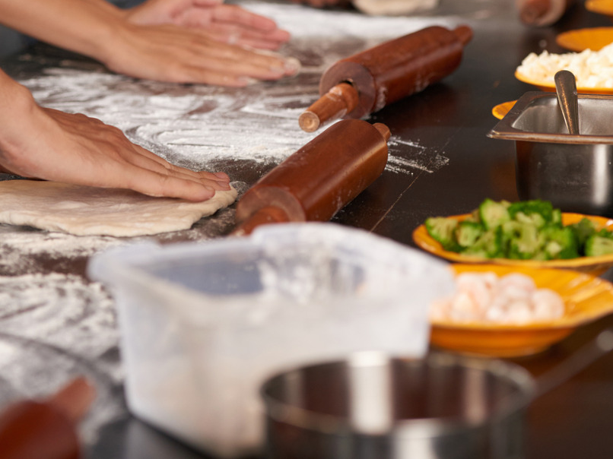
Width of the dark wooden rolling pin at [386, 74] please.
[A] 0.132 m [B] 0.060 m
B
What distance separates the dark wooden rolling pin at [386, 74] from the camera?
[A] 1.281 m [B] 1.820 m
B
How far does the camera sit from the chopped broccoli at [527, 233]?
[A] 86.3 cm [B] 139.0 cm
B
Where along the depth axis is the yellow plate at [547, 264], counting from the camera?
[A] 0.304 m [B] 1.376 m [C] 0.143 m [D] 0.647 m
B
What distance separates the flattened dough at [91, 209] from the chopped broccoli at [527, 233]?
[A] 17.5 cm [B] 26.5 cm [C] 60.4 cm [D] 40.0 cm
D
